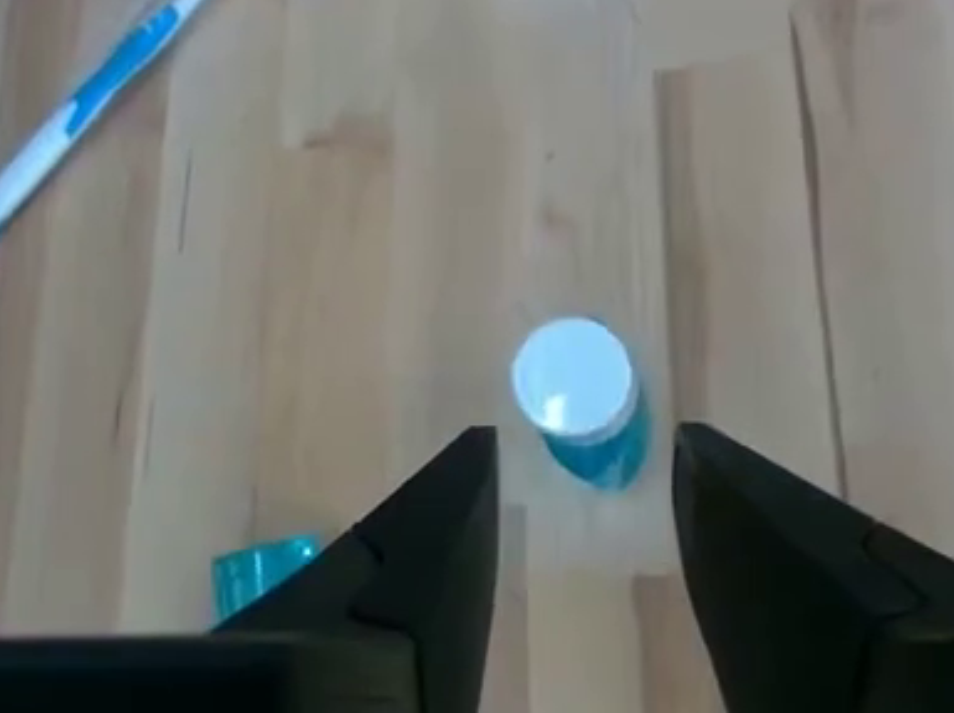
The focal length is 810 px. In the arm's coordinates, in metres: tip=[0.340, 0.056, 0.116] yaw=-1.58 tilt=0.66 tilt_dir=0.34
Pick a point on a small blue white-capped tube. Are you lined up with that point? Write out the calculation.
Small blue white-capped tube: at (573, 375)
Where the gripper would land if lowered straight down: (676, 504)
Error right in the image ≈ -0.011 m
Error up in the image ≈ 0.020 m
Image right, in the arm's axes = (cos(yaw), sin(yaw)) = (cos(-1.58), sin(-1.58)) = (-0.009, -1.000)
Image up, in the arm's axes = (-sin(yaw), cos(yaw)) = (1.000, -0.009)
Move = error right × image right + error up × image up = -0.011 × (-0.009, -1.000) + 0.020 × (1.000, -0.009) = (0.020, 0.011) m
Goal = tip + move = (0.340, 0.056) + (0.020, 0.011) = (0.360, 0.067) m
Distance to move = √(0.020² + 0.011²) = 0.023 m
Lined up (within 0.02 m)? 0.023 ≥ 0.02, so no
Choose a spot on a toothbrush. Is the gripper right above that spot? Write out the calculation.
Toothbrush: at (144, 35)
Where the gripper would land if lowered straight down: (676, 504)
Error right in the image ≈ -0.181 m
Error up in the image ≈ 0.166 m
Image right, in the arm's axes = (cos(yaw), sin(yaw)) = (cos(-1.58), sin(-1.58)) = (-0.009, -1.000)
Image up, in the arm's axes = (-sin(yaw), cos(yaw)) = (1.000, -0.009)
Move = error right × image right + error up × image up = -0.181 × (-0.009, -1.000) + 0.166 × (1.000, -0.009) = (0.168, 0.180) m
Goal = tip + move = (0.340, 0.056) + (0.168, 0.180) = (0.508, 0.236) m
Distance to move = √(0.168² + 0.180²) = 0.246 m
Lined up (within 0.02 m)? 0.246 ≥ 0.02, so no
